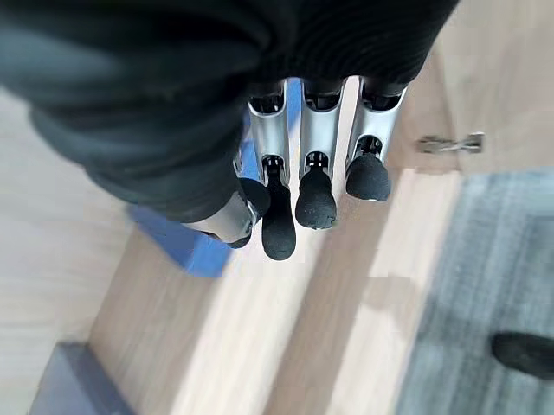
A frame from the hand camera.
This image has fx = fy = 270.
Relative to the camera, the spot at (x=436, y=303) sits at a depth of 555 mm.
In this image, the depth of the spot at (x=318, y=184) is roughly 121 mm.
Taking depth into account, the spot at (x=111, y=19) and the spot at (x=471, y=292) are 669 mm apart.
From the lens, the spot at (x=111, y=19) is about 34 mm away.
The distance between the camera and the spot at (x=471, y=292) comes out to 529 mm.
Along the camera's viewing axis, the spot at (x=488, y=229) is 544 mm out.
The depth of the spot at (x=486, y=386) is 476 mm.
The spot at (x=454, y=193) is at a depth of 540 mm.
